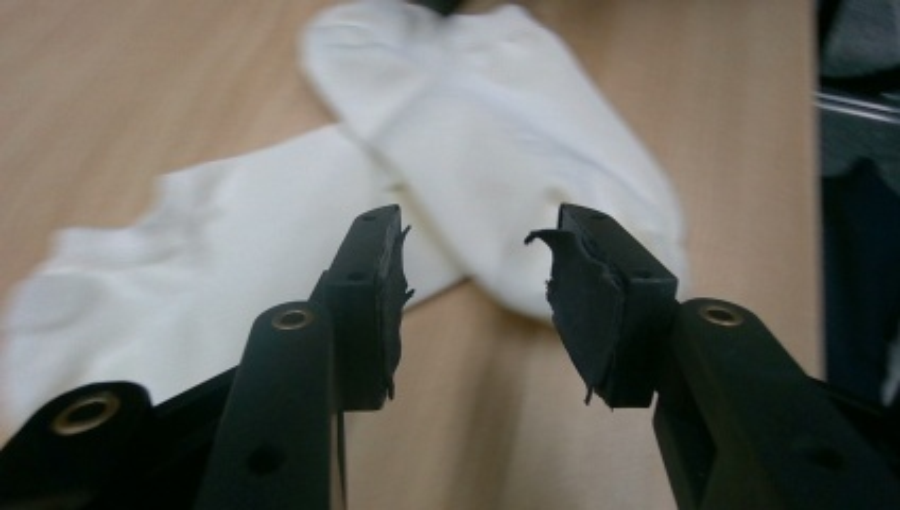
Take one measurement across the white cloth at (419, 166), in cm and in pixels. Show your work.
True size ≈ 21.2 cm
Edges: (56, 244), (623, 123)
Apparent size = √((623 - 56)² + (244 - 123)²) = 580 px
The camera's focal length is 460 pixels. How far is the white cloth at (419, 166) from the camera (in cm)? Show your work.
Depth = focal length · true size / apparent size = 460 · 21.2 / 580 = 16.8 cm
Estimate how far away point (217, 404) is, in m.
0.063
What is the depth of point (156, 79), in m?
0.200
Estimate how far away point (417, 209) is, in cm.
16.2
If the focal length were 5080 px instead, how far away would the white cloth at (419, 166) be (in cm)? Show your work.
Depth = focal length · true size / apparent size = 5080 · 21.2 / 580 = 185.7 cm
